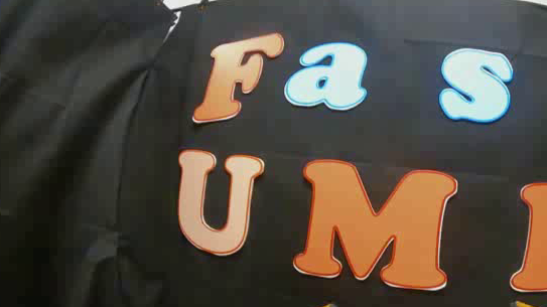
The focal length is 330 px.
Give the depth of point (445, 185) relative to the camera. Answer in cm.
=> 64.3
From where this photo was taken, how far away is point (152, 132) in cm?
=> 109.3
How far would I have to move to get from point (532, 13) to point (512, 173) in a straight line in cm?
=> 59.2
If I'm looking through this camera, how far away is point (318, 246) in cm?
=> 73.8
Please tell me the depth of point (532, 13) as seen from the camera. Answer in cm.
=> 66.9
